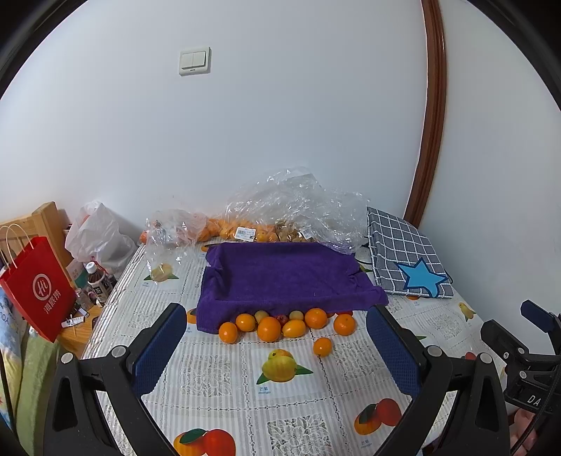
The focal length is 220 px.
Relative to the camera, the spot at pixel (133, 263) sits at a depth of 18.7 inches.
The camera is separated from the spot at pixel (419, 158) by 25.5 inches.
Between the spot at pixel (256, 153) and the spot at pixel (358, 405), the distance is 25.4 inches.
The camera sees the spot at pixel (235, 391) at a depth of 9.9 inches.
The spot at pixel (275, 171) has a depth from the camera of 25.1 inches.
